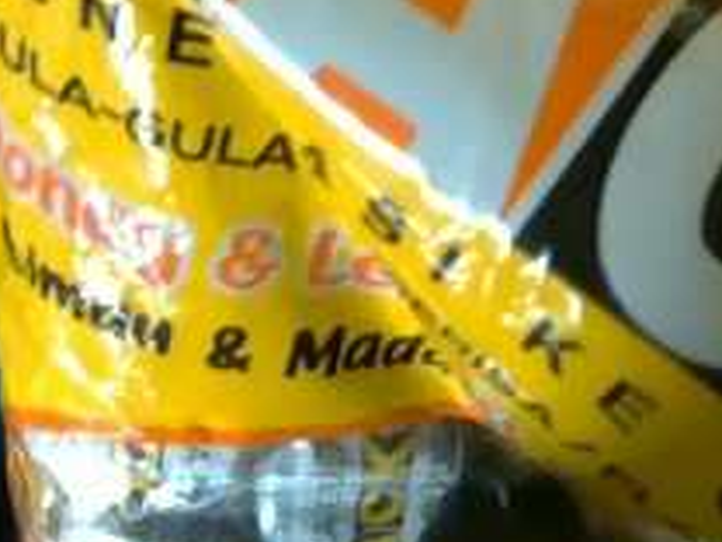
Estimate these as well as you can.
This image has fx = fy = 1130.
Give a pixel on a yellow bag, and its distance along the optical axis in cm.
(432, 57), 6 centimetres

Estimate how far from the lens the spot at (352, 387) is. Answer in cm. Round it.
~8 centimetres.

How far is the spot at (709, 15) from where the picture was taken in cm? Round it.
~6 centimetres.

